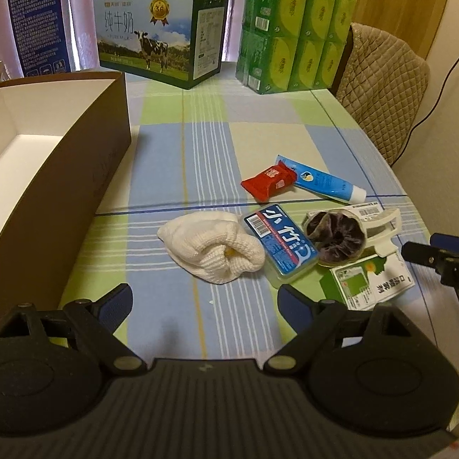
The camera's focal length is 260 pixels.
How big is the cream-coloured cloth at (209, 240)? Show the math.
Actual size ≈ 8.0 cm
Edges: (198, 211), (226, 282)
Apparent size = √((226 - 198)² + (282 - 211)²) = 76 px
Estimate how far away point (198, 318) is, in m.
0.240
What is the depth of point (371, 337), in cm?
6.3
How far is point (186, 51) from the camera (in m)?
0.405
